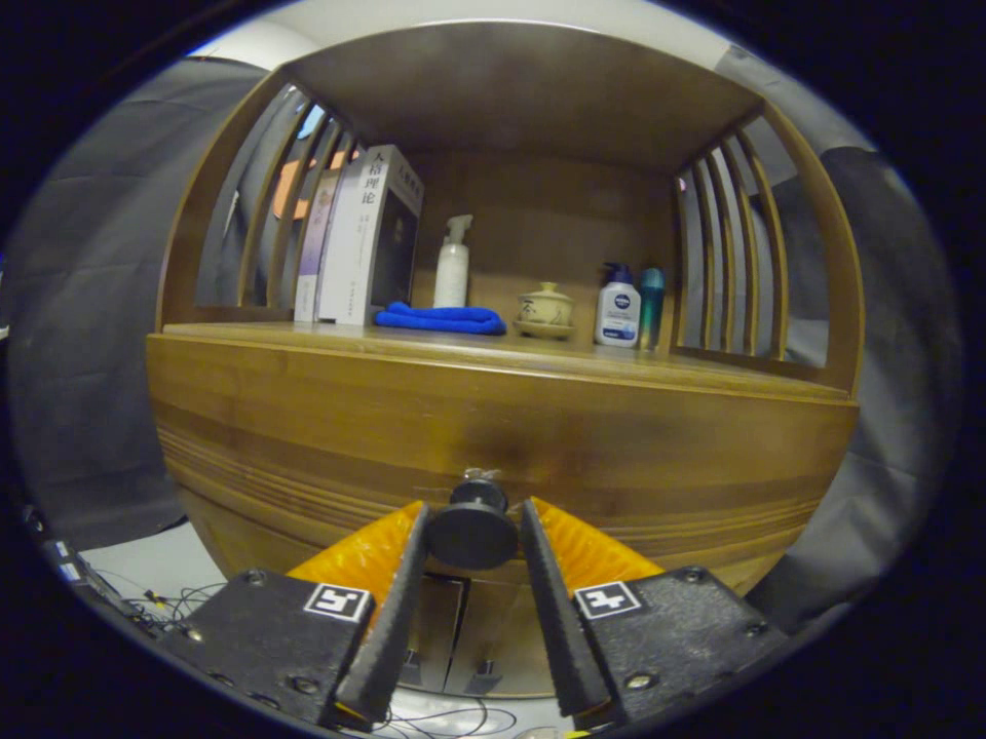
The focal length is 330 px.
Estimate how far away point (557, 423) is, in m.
0.137
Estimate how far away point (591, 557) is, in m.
0.087
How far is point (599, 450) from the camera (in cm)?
13.7
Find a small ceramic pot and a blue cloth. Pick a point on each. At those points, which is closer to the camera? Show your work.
Small ceramic pot: at (543, 306), depth ≈ 40.4 cm
Blue cloth: at (433, 319), depth ≈ 35.1 cm
Compare the depths: 35.1 < 40.4
Closer: blue cloth
